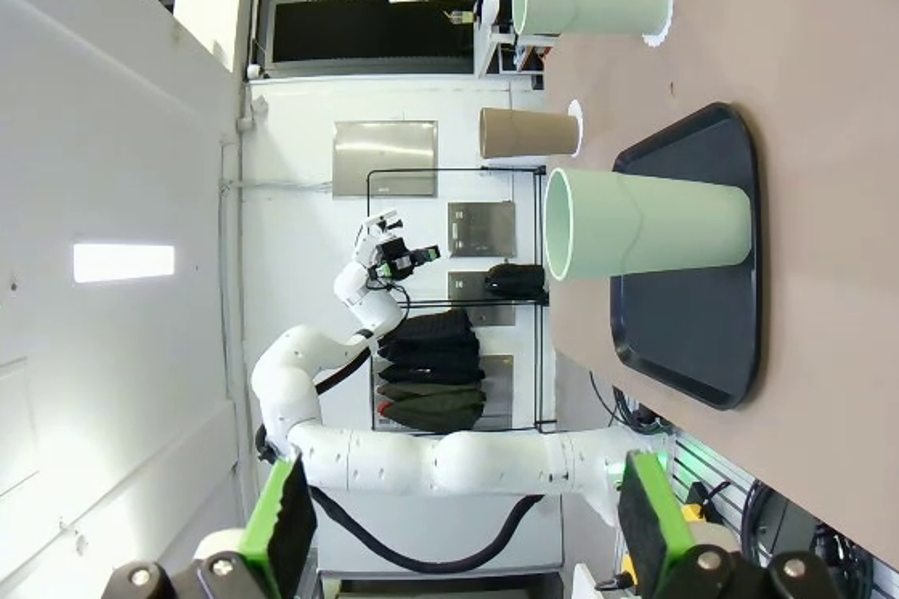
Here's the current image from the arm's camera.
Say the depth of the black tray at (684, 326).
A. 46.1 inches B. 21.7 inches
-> B.
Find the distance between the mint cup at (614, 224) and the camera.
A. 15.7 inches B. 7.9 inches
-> A.
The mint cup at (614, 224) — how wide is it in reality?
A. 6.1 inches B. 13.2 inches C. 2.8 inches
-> C.
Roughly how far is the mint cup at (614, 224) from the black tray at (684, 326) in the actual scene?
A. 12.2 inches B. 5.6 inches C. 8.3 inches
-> C.
